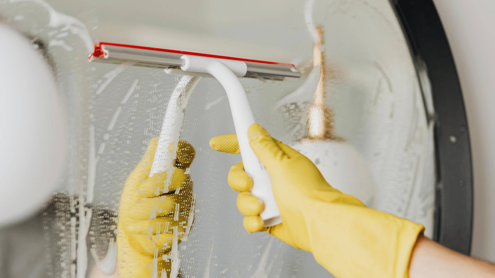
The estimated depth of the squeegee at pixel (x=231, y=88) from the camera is 0.446 m.
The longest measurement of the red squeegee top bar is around 0.221 m.
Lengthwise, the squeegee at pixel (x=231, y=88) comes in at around 0.299 m.
